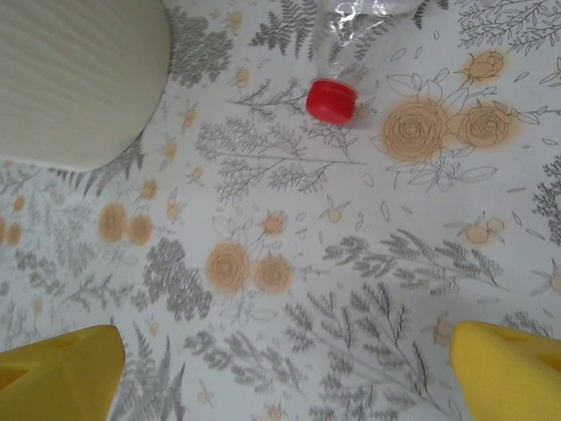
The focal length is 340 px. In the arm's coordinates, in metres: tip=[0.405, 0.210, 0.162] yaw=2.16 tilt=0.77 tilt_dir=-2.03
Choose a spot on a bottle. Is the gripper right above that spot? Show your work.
Bottle: pixel (351, 26)
Spot straight below the gripper: (383, 305)
Error right in the image ≈ -0.005 m
Error up in the image ≈ 0.204 m
Image right, in the arm's axes = (cos(yaw), sin(yaw)) = (cos(2.16), sin(2.16)) = (-0.556, 0.831)
Image up, in the arm's axes = (-sin(yaw), cos(yaw)) = (-0.831, -0.556)
Move = error right × image right + error up × image up = -0.005 × (-0.556, 0.831) + 0.204 × (-0.831, -0.556) = (-0.167, -0.118) m
Goal = tip + move = (0.405, 0.210) + (-0.167, -0.118) = (0.238, 0.092) m
Distance to move = √((-0.167)² + (-0.118)²) = 0.204 m
Lined up (within 0.02 m)? 0.204 ≥ 0.02, so no
